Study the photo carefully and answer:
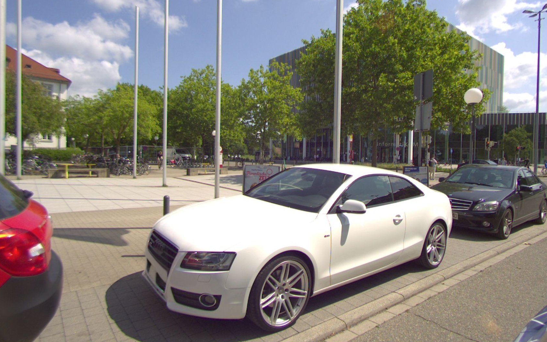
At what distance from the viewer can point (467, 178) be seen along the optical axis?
27.8 ft

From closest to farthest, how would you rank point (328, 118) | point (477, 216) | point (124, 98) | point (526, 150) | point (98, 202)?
point (477, 216), point (98, 202), point (328, 118), point (124, 98), point (526, 150)

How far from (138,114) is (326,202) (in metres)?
21.2

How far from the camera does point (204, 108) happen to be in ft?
121

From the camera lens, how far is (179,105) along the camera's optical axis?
42483mm

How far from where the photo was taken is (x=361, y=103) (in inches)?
806

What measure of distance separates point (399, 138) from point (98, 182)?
6233cm

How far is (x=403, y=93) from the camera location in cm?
1633

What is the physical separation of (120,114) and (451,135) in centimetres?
6451

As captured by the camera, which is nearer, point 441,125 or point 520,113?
point 441,125

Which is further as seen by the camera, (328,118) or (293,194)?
(328,118)

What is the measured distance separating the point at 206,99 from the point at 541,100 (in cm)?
3436

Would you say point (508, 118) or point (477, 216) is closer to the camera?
point (477, 216)

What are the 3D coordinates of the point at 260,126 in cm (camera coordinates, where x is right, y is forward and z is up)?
(-116, 2941, 396)

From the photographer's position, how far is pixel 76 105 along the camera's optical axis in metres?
26.5

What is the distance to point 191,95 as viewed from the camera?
40.9 m

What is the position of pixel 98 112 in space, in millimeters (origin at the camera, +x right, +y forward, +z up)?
(-12401, 23064, 4024)

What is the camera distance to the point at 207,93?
4267 centimetres

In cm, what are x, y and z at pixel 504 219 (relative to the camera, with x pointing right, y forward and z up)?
(441, 603, -89)

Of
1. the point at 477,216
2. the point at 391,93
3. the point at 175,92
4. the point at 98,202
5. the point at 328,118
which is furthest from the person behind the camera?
the point at 175,92

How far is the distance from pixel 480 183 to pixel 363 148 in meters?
66.1

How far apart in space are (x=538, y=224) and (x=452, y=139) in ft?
215

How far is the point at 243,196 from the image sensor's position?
391cm
